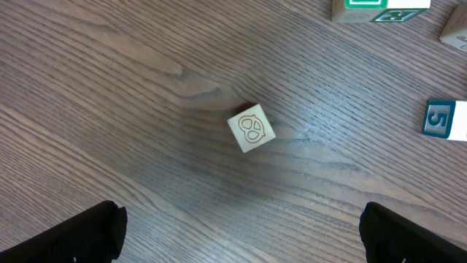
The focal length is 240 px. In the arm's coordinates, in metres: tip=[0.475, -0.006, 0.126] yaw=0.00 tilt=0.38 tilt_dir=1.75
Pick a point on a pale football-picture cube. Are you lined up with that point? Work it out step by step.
Pale football-picture cube: at (250, 126)
Where the gripper would land: (243, 156)
Offset right in the picture ≈ 0.007 m
Offset up in the picture ≈ 0.030 m
Picture right, in the arm's axes = (cos(yaw), sin(yaw)) = (cos(0.00), sin(0.00)) = (1.000, 0.000)
Picture up, in the arm's axes = (-sin(yaw), cos(yaw)) = (0.000, 1.000)
Move = offset right · picture right + offset up · picture up = 0.007 · (1.000, 0.000) + 0.030 · (0.000, 1.000) = (0.007, 0.030) m
Goal = tip + move = (0.475, -0.006) + (0.007, 0.030) = (0.482, 0.024) m
Distance to move = √(0.007² + 0.030²) = 0.031 m
Lined up (within 0.02 m)? 0.031 ≥ 0.02, so no
